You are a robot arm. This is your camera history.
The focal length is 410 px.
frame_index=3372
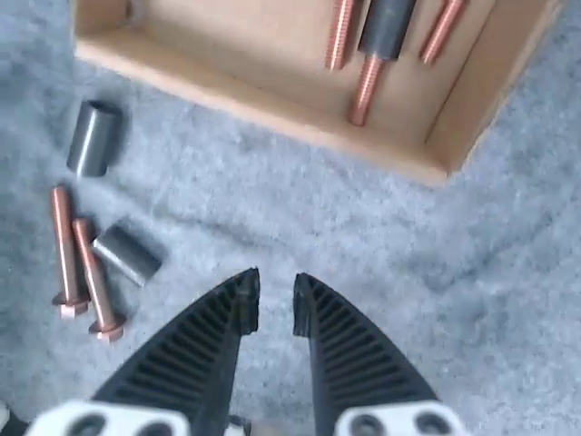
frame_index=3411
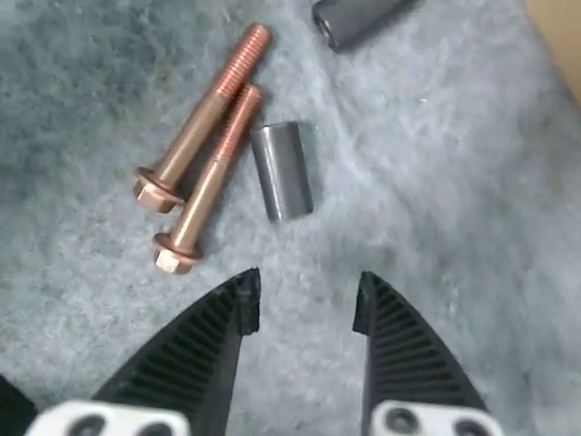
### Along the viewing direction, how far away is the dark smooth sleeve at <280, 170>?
5.9 in

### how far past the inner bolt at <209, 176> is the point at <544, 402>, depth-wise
1.4 in

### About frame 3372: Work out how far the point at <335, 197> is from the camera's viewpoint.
8.4 in

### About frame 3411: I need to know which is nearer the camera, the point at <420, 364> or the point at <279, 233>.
the point at <420, 364>

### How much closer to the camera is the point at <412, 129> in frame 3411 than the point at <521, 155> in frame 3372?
1.8 in

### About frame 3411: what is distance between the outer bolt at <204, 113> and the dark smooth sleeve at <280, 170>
1.3 in

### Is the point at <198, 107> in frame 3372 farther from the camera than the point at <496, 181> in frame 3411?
yes

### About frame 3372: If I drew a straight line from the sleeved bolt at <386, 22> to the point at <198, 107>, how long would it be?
3.7 in

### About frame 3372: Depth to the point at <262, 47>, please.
7.4 in

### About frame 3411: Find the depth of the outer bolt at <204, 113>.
5.8 in

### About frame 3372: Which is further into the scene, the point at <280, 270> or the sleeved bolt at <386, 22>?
the point at <280, 270>

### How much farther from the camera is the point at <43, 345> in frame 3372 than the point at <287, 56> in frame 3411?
3.9 in

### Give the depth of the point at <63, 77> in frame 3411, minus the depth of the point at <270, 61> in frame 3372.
-1.5 in

